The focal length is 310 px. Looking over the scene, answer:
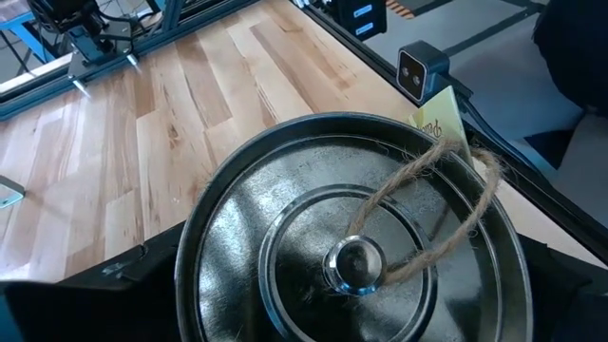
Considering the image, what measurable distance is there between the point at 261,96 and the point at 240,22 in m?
0.249

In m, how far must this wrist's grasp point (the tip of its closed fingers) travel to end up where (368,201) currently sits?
0.037

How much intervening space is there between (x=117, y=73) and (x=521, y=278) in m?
0.677

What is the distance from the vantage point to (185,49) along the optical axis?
1.839 ft

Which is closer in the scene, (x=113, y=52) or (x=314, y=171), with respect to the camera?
(x=314, y=171)

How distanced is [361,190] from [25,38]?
187.8 cm

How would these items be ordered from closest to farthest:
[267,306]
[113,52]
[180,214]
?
[267,306] → [180,214] → [113,52]

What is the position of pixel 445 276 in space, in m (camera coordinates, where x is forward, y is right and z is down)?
(0.072, 0.033, 0.024)

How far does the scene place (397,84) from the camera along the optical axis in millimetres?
355

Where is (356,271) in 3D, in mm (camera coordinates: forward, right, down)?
(63, 10, 20)

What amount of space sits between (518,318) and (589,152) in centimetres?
55.4

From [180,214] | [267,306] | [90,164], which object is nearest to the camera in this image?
[267,306]

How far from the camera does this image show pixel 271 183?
0.079m

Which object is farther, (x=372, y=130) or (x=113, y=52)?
(x=113, y=52)

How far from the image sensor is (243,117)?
395 mm

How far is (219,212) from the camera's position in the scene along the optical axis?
0.078 m

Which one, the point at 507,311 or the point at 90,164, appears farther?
the point at 90,164

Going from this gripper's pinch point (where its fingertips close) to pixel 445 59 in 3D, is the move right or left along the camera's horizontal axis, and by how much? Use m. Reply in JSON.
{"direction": "right", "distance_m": 0.121}

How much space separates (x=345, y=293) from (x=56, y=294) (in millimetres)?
48

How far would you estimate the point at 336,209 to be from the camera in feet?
0.251

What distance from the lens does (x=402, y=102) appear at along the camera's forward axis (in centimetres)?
34.1

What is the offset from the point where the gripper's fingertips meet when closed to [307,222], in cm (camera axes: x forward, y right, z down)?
(-3.5, -1.0, -0.7)

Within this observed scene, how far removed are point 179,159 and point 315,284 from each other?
0.348m

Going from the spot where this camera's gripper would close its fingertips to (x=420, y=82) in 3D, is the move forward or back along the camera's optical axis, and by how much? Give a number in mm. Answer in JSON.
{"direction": "forward", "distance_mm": 194}

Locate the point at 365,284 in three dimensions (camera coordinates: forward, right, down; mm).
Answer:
(62, 12, 22)

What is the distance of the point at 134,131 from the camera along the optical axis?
438 mm

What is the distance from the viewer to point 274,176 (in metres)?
0.080
